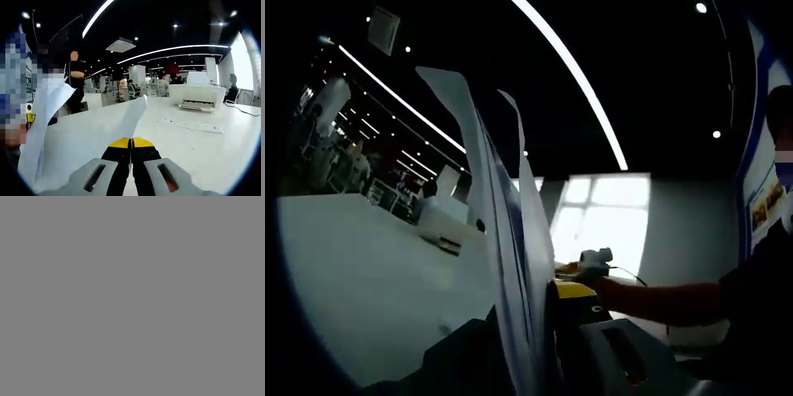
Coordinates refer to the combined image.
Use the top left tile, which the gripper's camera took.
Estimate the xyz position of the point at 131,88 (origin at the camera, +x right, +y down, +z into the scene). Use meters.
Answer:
(0.019, -0.490, 3.690)

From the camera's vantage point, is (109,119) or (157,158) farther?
(109,119)

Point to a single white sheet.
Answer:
(130, 117)

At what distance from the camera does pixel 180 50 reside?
336.4cm

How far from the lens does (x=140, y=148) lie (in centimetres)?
8.0

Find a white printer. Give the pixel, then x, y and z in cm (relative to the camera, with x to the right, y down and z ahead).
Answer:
[199, 98], at (45.9, -0.8, 43.8)

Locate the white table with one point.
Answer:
[211,147]

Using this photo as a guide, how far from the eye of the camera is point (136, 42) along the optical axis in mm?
3048

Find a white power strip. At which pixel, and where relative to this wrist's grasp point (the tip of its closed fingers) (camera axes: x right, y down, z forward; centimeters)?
(191, 125), offset (22.4, 4.4, 13.1)

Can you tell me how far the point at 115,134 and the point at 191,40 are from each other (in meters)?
4.12

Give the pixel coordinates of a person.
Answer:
(75,83)

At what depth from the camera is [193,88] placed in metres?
0.44

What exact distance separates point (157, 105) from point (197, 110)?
11.64 inches

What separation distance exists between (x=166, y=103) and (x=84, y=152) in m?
0.62

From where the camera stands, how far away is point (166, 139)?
21.1 cm

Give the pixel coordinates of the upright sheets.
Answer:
(45,110)

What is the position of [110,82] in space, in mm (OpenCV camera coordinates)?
(-1183, -969, 4845)

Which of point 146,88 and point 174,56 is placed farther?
point 174,56

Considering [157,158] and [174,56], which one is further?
[174,56]

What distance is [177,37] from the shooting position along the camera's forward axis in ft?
7.75

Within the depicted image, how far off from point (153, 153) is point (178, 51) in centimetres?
507.3

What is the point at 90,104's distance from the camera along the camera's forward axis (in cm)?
184.0

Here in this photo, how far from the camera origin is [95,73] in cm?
456.4
